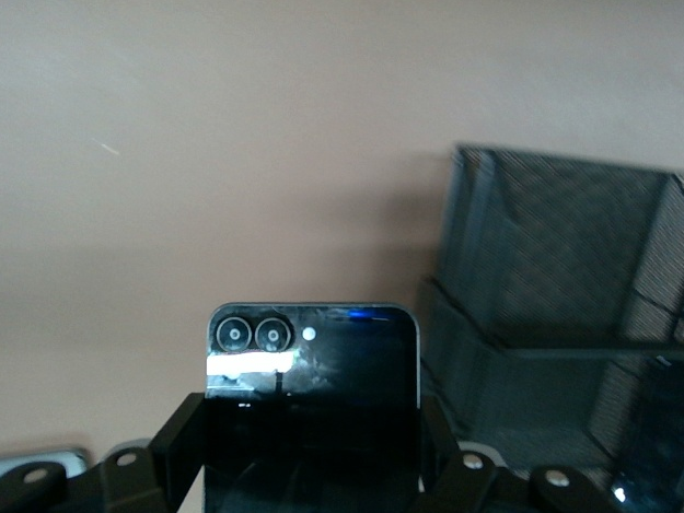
### what is the distance from camera to the surface at column 242, row 41 minus the distance to the black phone at column 314, row 360
In m, please. No need to be exact. Return JSON.
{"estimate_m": 0.20}

### Is the surface at column 664, row 47 located more distant from the camera compared to the surface at column 363, row 352? Return JSON.
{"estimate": true}

### Determine the distance from the black phone at column 314, row 360 to the surface at column 560, row 265. In m, please. No need to be exact. Return JSON.
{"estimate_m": 0.39}

### ok so the surface at column 560, row 265 and the surface at column 382, row 38, which one is further away from the camera in this shot
Return JSON.
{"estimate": "surface at column 560, row 265"}

### Distance, the surface at column 382, row 38 to the surface at column 514, row 19 in m? No need to be exact. Return JSON.
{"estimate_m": 0.12}

### how far away is the surface at column 192, row 327 from the camera in this shot
In m, please. No need to be exact. Return JSON.
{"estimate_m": 0.41}

### I'm wondering how far the surface at column 242, row 41 is from the surface at column 664, row 47. In m, please. No need to be exact. Return JSON.
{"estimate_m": 0.40}

### How far away does the surface at column 514, row 19 sit from the point where this was shot in m? No need to be exact. Return JSON.
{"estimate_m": 0.38}

